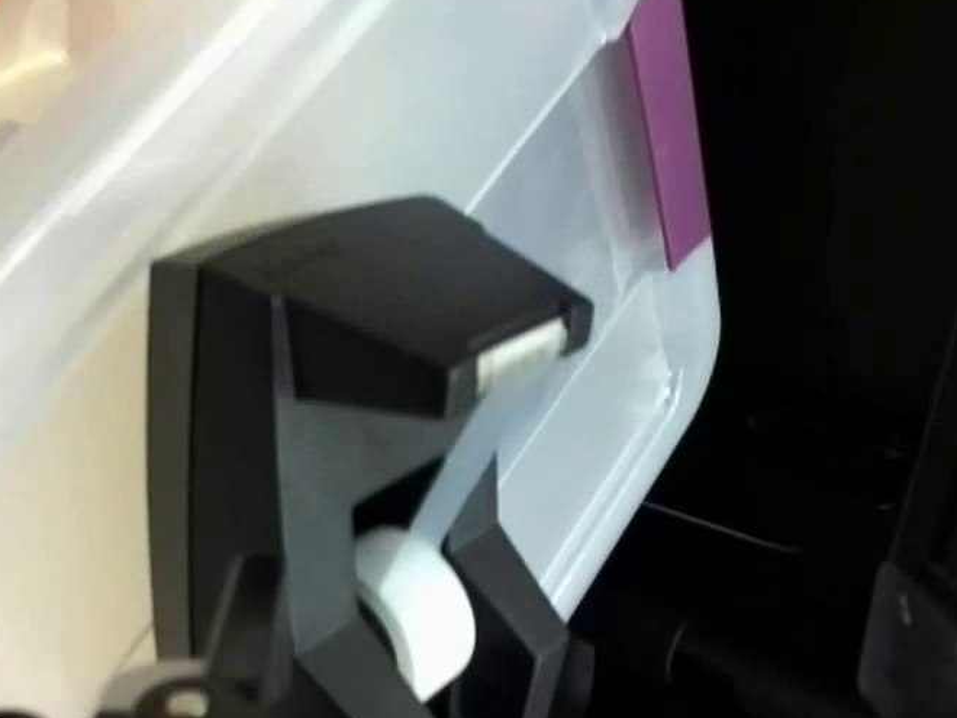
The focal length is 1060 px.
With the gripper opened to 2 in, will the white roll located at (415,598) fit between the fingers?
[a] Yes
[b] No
a
